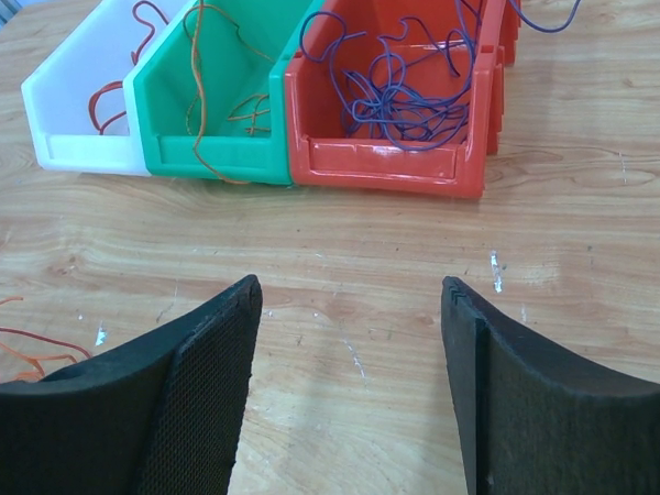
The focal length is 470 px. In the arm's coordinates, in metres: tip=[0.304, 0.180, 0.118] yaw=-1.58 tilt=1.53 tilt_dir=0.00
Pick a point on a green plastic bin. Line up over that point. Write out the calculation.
Green plastic bin: at (222, 160)
Going straight down, the gripper lands at: (416, 399)
Error right in the image ≈ -0.114 m
Error up in the image ≈ 0.154 m
Image right, in the arm's axes = (cos(yaw), sin(yaw)) = (cos(-1.58), sin(-1.58)) = (-0.009, -1.000)
Image up, in the arm's axes = (-sin(yaw), cos(yaw)) = (1.000, -0.009)
Move = error right × image right + error up × image up = -0.114 × (-0.009, -1.000) + 0.154 × (1.000, -0.009) = (0.155, 0.113) m
New position = tip + move = (0.304, 0.180) + (0.155, 0.113) = (0.459, 0.293) m
Distance to move = √(0.155² + 0.113²) = 0.192 m
Lined up to begin with (within 0.02 m)? 0.192 ≥ 0.02, so no
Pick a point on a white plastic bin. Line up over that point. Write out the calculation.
White plastic bin: at (85, 149)
Going straight down, the gripper lands at: (416, 399)
Error right in the image ≈ -0.242 m
Error up in the image ≈ 0.197 m
Image right, in the arm's axes = (cos(yaw), sin(yaw)) = (cos(-1.58), sin(-1.58)) = (-0.009, -1.000)
Image up, in the arm's axes = (-sin(yaw), cos(yaw)) = (1.000, -0.009)
Move = error right × image right + error up × image up = -0.242 × (-0.009, -1.000) + 0.197 × (1.000, -0.009) = (0.199, 0.240) m
New position = tip + move = (0.304, 0.180) + (0.199, 0.240) = (0.503, 0.420) m
Distance to move = √(0.199² + 0.240²) = 0.312 m
Lined up to begin with (within 0.02 m)? 0.312 ≥ 0.02, so no
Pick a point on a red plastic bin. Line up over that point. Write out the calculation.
Red plastic bin: at (382, 165)
Going straight down, the gripper lands at: (416, 399)
Error right in the image ≈ -0.005 m
Error up in the image ≈ 0.122 m
Image right, in the arm's axes = (cos(yaw), sin(yaw)) = (cos(-1.58), sin(-1.58)) = (-0.009, -1.000)
Image up, in the arm's axes = (-sin(yaw), cos(yaw)) = (1.000, -0.009)
Move = error right × image right + error up × image up = -0.005 × (-0.009, -1.000) + 0.122 × (1.000, -0.009) = (0.122, 0.004) m
New position = tip + move = (0.304, 0.180) + (0.122, 0.004) = (0.426, 0.184) m
Distance to move = √(0.122² + 0.004²) = 0.122 m
Lined up to begin with (within 0.02 m)? 0.122 ≥ 0.02, so no
